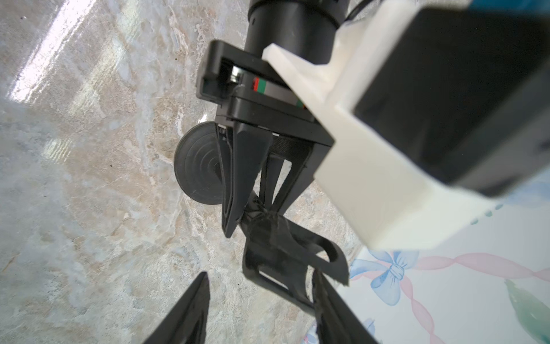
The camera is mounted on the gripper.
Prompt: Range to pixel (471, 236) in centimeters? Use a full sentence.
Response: Along the camera's viewing axis, pixel (471, 236) is 39.9 cm out.

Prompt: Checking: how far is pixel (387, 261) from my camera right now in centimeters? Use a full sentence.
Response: Along the camera's viewing axis, pixel (387, 261) is 48.2 cm out.

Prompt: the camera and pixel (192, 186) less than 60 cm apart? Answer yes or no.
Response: Yes

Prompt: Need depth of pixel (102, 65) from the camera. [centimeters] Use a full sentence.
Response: The range from the camera to pixel (102, 65) is 20.6 cm.

